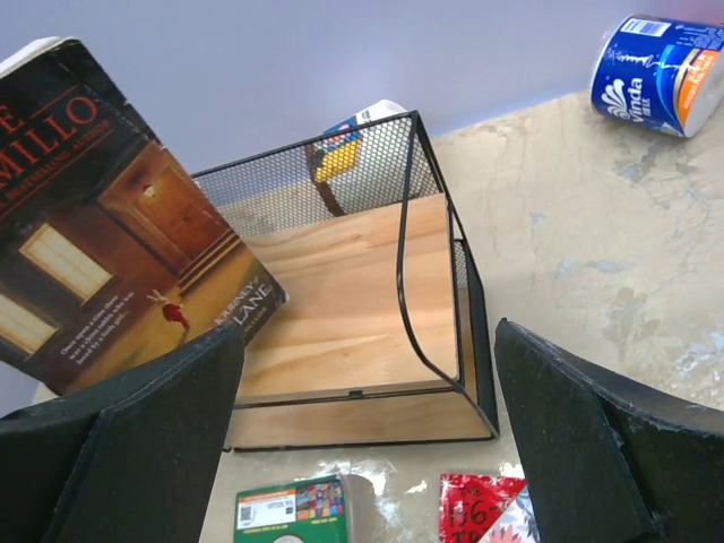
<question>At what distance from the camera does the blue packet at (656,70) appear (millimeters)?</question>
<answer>426 mm.</answer>
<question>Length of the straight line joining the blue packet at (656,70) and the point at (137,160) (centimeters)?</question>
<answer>Just about 46.6 cm.</answer>
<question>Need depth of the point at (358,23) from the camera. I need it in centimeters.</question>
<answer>Estimated at 49.3 cm.</answer>
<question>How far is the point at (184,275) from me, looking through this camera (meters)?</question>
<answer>Roughly 0.261 m.</answer>
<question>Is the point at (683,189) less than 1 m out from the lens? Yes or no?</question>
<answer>Yes.</answer>
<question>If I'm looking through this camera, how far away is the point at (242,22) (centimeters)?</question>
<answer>Roughly 48.7 cm.</answer>
